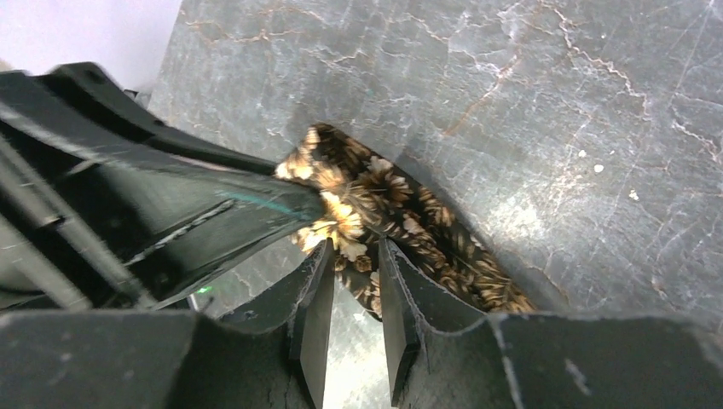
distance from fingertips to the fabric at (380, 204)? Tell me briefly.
20 mm in a straight line.
